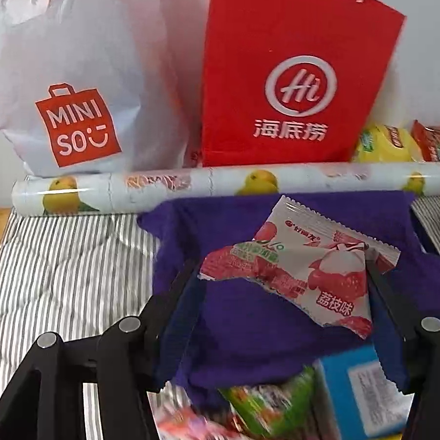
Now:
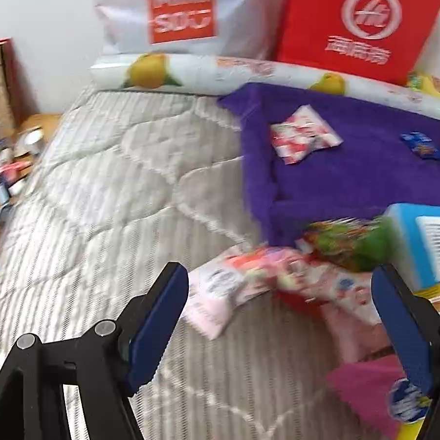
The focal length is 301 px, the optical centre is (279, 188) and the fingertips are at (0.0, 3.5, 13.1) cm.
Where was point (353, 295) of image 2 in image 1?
out of view
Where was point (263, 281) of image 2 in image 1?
out of view
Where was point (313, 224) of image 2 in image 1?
[235, 389]
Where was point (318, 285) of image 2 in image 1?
out of view
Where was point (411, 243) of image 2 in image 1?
[340, 401]
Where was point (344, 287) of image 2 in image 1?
out of view
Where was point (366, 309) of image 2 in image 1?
out of view
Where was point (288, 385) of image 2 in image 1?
out of view
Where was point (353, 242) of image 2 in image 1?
[275, 409]
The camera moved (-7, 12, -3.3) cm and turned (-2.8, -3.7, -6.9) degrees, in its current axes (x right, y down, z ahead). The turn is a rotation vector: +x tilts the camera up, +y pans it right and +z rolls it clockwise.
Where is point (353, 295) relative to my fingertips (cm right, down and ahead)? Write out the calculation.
Same point in image 1: out of view, so can't triangulate
Estimated depth ≈ 19.2 cm
Right of the camera ≈ 5.1 cm
Down from the camera ≈ 7.3 cm
Offset = (right, down, depth) - fingertips = (5.1, 7.3, 19.2) - (0.0, 3.5, 13.1) = (5.1, 3.8, 6.1) cm
Would the fingertips close on that exact spot? no
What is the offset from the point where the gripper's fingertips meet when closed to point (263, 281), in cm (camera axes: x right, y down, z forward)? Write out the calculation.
Same point in image 1: out of view, so can't triangulate
Estimated depth ≈ 21.8 cm
Right of the camera ≈ -1.2 cm
Down from the camera ≈ 7.0 cm
Offset = (right, down, depth) - fingertips = (-1.2, 7.0, 21.8) - (0.0, 3.5, 13.1) = (-1.2, 3.5, 8.7) cm
Would the fingertips close on that exact spot? no
